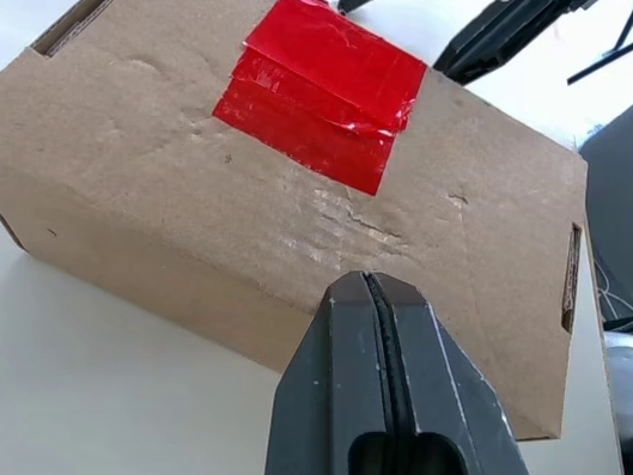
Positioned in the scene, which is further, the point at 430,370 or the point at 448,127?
the point at 448,127

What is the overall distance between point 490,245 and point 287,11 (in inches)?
3.31

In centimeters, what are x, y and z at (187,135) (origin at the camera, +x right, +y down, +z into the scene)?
(-3.2, -2.5, 11.7)

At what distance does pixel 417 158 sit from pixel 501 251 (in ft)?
0.11

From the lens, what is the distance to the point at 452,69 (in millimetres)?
208

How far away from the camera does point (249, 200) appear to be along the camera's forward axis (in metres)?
0.11

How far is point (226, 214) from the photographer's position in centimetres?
11.0

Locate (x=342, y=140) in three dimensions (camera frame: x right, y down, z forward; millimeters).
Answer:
(7, -25, 123)

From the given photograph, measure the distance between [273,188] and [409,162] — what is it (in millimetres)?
39

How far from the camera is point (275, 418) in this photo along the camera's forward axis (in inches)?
2.51

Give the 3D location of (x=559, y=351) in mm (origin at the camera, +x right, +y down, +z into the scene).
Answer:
(63, 30, 119)

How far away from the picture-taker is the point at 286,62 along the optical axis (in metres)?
0.13

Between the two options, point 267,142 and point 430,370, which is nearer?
point 430,370

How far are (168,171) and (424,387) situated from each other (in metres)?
0.08

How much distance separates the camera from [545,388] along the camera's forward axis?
4.45 inches

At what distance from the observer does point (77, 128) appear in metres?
0.11

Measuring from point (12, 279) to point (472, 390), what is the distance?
142mm

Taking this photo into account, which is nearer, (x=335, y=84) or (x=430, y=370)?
(x=430, y=370)

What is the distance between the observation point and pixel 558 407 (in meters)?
0.11

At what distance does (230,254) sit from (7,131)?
5.5cm

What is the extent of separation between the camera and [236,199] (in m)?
0.11
